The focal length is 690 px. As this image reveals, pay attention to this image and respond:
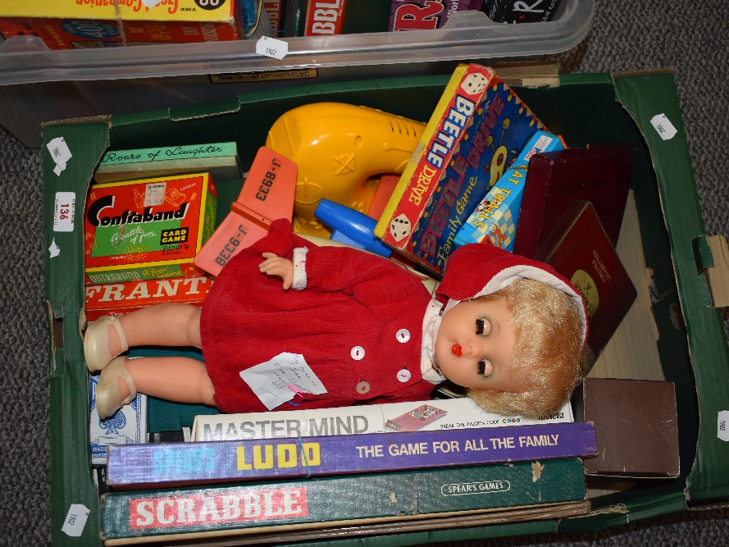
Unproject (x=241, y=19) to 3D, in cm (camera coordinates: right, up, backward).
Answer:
(-16, 32, -87)

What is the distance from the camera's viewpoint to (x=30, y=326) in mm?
1087

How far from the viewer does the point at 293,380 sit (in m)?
0.85

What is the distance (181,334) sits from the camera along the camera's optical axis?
89cm

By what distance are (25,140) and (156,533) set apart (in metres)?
0.72

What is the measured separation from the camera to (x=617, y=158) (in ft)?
3.20

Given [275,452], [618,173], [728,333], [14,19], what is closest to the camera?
[275,452]

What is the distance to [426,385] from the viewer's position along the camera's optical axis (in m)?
0.86

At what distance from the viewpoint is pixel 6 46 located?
0.84m

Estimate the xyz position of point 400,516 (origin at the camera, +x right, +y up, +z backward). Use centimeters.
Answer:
(4, -26, -72)

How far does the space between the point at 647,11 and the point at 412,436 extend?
0.98m

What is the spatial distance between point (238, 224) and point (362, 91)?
250mm

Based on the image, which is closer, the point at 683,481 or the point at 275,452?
the point at 275,452

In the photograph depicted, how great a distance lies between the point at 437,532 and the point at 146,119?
64 centimetres

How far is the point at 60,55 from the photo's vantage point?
86cm

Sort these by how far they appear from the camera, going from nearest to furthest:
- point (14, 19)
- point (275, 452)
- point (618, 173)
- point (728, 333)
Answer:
1. point (275, 452)
2. point (14, 19)
3. point (618, 173)
4. point (728, 333)

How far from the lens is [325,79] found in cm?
97

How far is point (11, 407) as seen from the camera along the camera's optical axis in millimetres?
1062

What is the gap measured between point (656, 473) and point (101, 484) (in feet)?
2.27

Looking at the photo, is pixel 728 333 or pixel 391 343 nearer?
pixel 391 343

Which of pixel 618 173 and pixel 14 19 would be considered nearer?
pixel 14 19

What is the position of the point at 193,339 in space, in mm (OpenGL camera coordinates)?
(-220, -86, -886)

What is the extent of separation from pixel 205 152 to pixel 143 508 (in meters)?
0.49
